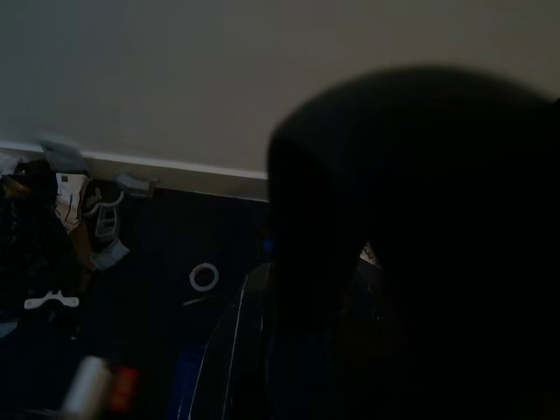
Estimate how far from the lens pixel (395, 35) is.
438 millimetres

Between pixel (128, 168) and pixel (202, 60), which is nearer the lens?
pixel (202, 60)

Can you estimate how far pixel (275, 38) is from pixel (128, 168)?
452 millimetres

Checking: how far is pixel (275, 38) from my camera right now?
467 millimetres

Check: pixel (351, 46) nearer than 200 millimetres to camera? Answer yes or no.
no

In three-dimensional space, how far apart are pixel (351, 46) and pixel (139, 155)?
480 millimetres

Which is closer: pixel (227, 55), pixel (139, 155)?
pixel (227, 55)

